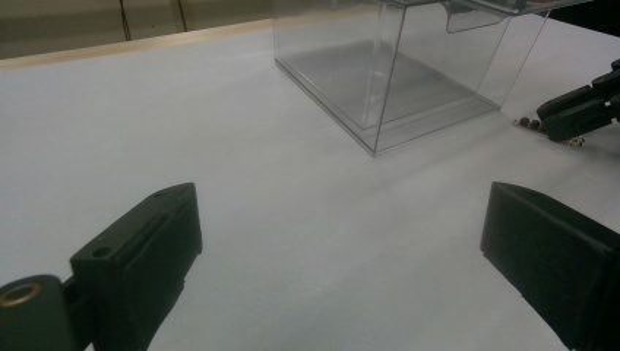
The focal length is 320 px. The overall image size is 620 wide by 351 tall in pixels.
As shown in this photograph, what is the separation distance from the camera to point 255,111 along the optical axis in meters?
0.279

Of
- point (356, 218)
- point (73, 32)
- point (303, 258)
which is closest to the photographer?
point (303, 258)

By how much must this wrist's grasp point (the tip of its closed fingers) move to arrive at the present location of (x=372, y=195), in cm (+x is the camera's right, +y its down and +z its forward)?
(3.2, 0.7, 9.9)

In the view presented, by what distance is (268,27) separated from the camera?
470mm

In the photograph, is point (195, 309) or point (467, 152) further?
point (467, 152)

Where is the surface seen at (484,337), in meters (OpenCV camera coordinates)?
(0.083, 0.076, 0.147)

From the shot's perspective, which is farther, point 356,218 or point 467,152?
point 467,152

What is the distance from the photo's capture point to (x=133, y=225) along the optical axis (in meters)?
0.068

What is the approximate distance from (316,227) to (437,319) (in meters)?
0.079

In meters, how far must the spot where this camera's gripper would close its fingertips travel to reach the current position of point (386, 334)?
0.080

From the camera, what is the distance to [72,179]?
0.211m

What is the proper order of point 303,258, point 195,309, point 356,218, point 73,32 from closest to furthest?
point 195,309 < point 303,258 < point 356,218 < point 73,32

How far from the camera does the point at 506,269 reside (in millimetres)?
84

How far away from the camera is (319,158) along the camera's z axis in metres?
0.237

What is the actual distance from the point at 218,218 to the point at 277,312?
6.9cm

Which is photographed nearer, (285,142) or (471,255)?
(471,255)

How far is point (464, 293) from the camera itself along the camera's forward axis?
0.163m

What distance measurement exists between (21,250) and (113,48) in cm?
35.8

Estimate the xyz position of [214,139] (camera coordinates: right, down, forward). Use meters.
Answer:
(-0.074, -0.028, 0.248)

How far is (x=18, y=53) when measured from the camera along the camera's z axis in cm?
108.0

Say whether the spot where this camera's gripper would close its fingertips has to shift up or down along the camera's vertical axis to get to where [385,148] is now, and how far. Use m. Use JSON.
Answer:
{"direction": "up", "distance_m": 0.027}

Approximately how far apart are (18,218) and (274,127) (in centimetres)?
17.5

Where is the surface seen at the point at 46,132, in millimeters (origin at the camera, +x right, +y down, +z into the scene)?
(-206, -33, 246)

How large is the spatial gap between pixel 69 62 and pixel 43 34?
107.1 centimetres

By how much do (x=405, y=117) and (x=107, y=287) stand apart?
0.266 metres

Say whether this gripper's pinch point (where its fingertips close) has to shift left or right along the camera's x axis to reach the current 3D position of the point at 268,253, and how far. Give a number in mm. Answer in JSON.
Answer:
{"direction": "left", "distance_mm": 33}

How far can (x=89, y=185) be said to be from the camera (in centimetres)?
20.7
